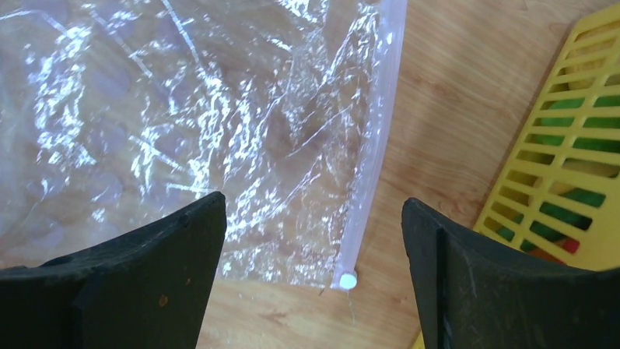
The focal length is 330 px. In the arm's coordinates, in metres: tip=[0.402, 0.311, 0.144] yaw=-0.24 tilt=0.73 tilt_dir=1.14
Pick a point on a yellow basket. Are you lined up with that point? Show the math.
Yellow basket: at (571, 210)
Where the gripper would land if lowered vertically: (295, 158)
Offset right in the image: about 0.163 m
Offset up in the image: about -0.023 m
Image right, in the arm's axes = (cos(yaw), sin(yaw)) = (cos(-0.24), sin(-0.24)) = (0.971, -0.238)
Image up, in the arm's axes = (-sin(yaw), cos(yaw)) = (0.238, 0.971)
Move = offset right * image right + offset up * image up = 0.163 * (0.971, -0.238) + (-0.023) * (0.238, 0.971) = (0.153, -0.061) m
Goal = tip + move = (0.402, 0.311) + (0.153, -0.061) = (0.555, 0.250) m
Distance to move = sqrt(0.153^2 + (-0.061)^2) = 0.165 m
Lined up (within 0.02 m)? 0.165 >= 0.02, so no
